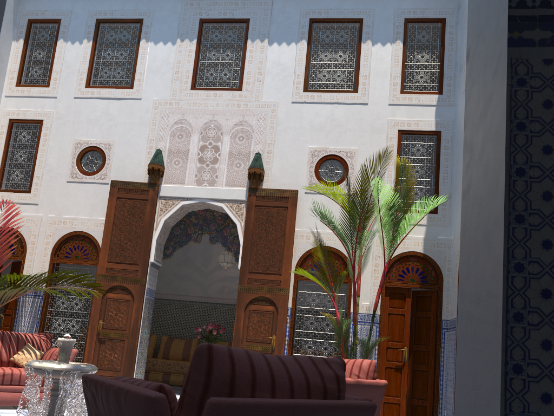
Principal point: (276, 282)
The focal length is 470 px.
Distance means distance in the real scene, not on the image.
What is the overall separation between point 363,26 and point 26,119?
14.3 ft

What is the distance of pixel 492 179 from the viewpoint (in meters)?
0.45

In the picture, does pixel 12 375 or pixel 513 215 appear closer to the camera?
pixel 513 215

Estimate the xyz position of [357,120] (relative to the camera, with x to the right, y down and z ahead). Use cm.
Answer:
(93, -188, 550)

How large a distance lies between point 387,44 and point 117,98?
11.0ft

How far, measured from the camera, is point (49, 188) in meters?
5.83

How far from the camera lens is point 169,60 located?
5.92 metres

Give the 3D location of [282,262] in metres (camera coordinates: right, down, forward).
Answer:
(0.06, -0.23, 5.26)

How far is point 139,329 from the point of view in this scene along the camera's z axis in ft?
17.6

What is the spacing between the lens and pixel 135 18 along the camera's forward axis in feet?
19.9

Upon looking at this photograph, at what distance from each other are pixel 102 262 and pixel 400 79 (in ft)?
13.3

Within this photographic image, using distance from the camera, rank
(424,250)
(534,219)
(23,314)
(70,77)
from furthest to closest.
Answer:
(70,77), (23,314), (424,250), (534,219)

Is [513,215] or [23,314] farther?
[23,314]

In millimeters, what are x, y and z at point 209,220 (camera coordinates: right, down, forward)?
(-831, -767, 5797)

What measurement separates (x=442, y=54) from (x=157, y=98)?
3.44 m

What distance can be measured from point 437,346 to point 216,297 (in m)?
3.87

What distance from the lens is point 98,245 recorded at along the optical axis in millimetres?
5627

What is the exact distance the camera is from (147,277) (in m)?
5.48

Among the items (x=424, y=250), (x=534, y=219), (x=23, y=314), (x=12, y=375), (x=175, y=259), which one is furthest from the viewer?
(x=175, y=259)

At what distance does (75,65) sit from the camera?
239 inches

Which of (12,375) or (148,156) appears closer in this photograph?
(12,375)

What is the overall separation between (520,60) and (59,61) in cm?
683

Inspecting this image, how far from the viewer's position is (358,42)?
18.5ft
